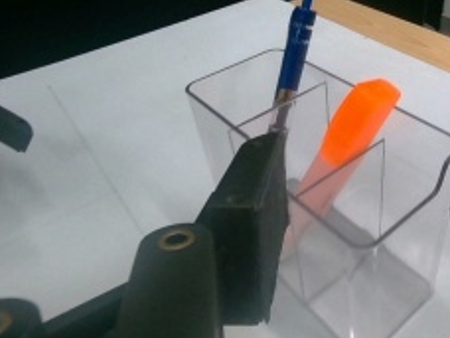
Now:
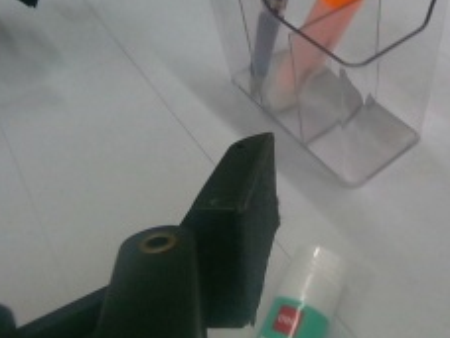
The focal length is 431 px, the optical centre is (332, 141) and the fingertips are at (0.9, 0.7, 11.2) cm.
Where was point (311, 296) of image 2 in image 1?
out of view
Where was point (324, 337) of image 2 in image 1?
out of view
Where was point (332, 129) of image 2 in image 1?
[337, 282]
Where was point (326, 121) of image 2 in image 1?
[330, 272]
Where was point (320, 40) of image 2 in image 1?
[318, 205]
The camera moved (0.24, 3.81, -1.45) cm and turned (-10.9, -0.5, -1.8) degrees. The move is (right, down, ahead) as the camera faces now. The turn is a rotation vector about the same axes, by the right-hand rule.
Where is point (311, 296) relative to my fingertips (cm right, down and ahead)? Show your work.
Same point in image 1: out of view, so can't triangulate
Depth by eye ≈ 17.3 cm
Right of the camera = (x - centre x) · depth / focal length = (311 - 332) · 17.3 / 431 = -0.8 cm
Down from the camera = (y - centre y) · depth / focal length = (296 - 141) · 17.3 / 431 = 6.2 cm
From the fingertips = (right, down, depth) - fingertips = (-0.8, 6.2, 17.3) - (0.9, 0.7, 11.2) = (-1.7, 5.5, 6.1) cm
If I closed now, would that point be between the fingertips? no
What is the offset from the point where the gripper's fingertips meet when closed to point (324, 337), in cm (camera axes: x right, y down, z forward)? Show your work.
Same point in image 1: out of view, so can't triangulate
Depth by eye ≈ 17.3 cm
Right of the camera = (x - centre x) · depth / focal length = (324 - 332) · 17.3 / 431 = -0.3 cm
Down from the camera = (y - centre y) · depth / focal length = (337 - 141) · 17.3 / 431 = 7.9 cm
From the fingertips = (right, down, depth) - fingertips = (-0.3, 7.9, 17.3) - (0.9, 0.7, 11.2) = (-1.2, 7.2, 6.1) cm
If I closed now, would that point be between the fingertips? no
